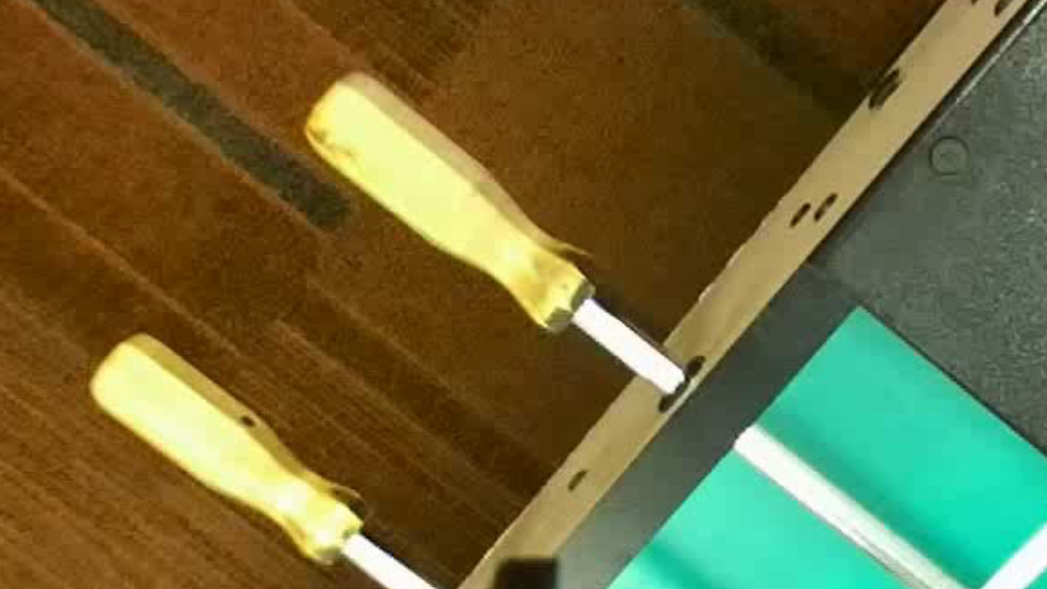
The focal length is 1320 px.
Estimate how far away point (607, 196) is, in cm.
134.4
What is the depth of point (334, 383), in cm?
142.2
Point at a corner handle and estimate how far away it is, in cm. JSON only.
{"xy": [435, 197], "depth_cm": 50.0}
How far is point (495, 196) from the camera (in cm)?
51.4
